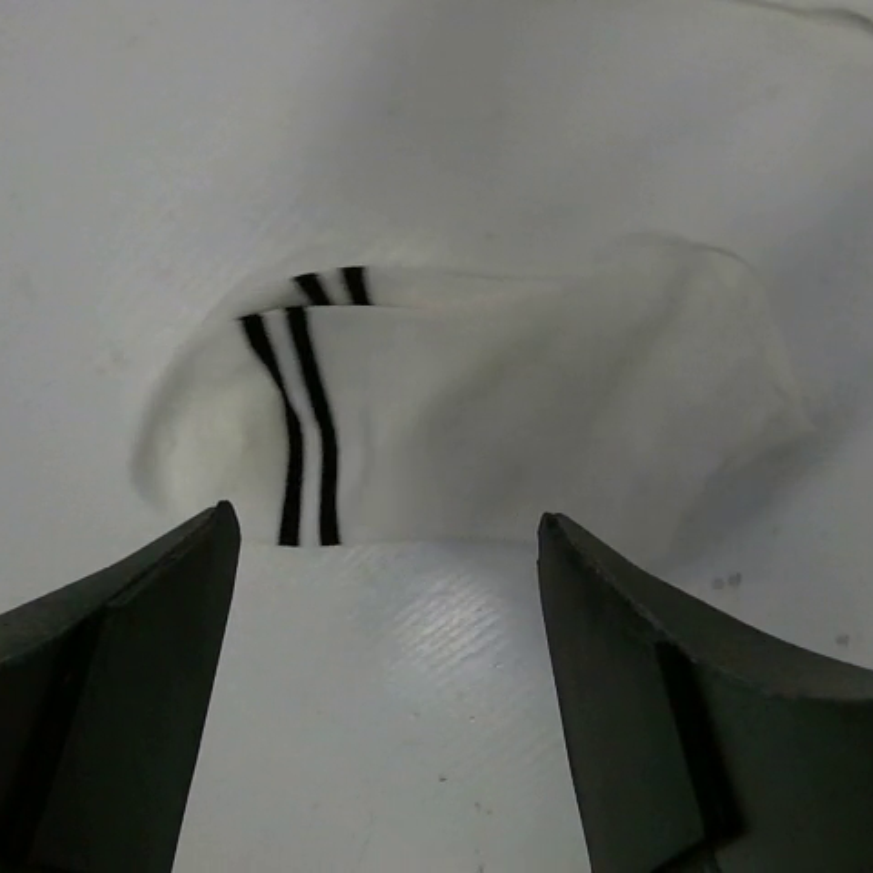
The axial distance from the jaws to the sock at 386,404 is 7.4 cm.
